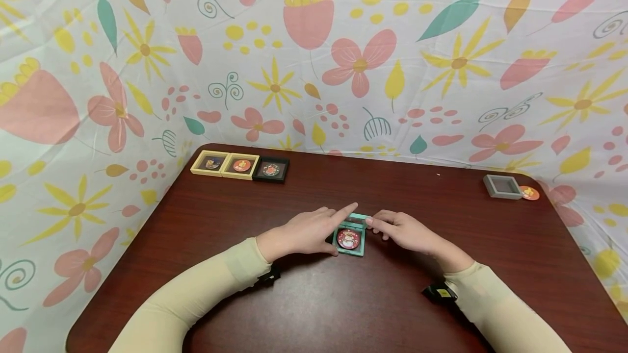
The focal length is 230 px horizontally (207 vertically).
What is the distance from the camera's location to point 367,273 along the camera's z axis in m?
0.489

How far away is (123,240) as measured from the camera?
503 mm

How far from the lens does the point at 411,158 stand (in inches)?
26.32

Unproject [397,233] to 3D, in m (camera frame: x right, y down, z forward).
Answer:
(0.179, 0.122, 0.451)

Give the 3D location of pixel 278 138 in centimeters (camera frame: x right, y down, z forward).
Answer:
(-7.9, -12.7, 68.7)

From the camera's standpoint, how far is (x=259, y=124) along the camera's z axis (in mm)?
656

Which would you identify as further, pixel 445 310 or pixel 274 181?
pixel 274 181

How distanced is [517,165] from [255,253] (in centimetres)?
74.2

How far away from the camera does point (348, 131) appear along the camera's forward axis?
627mm

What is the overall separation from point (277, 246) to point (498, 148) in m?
0.610

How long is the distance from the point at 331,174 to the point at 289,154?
0.156 metres

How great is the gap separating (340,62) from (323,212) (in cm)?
34.1

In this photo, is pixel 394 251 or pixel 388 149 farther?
pixel 388 149

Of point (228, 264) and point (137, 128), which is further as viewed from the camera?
point (137, 128)

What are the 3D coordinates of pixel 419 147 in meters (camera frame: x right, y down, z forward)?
(0.306, -0.087, 0.626)

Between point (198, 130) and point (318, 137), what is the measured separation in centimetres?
37.0

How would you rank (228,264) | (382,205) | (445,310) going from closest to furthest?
(228,264), (445,310), (382,205)

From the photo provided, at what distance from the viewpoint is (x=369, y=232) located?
54.5 cm

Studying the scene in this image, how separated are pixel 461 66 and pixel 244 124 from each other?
52.4 centimetres

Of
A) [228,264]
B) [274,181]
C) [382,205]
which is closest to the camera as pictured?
[228,264]

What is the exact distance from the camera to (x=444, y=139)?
0.582 m

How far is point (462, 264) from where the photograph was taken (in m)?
0.403

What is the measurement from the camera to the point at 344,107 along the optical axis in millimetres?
561
